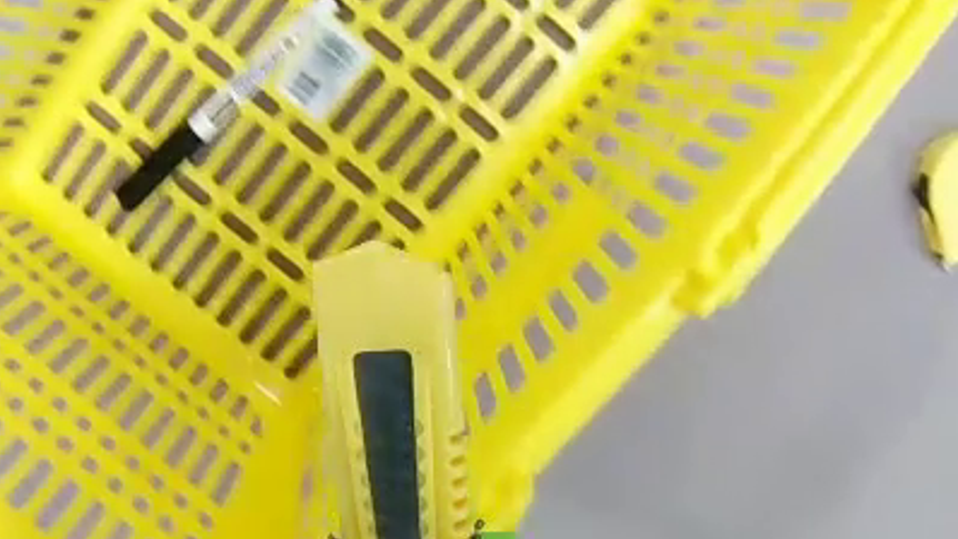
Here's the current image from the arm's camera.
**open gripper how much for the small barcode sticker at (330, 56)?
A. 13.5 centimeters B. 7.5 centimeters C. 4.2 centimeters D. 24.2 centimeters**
C.

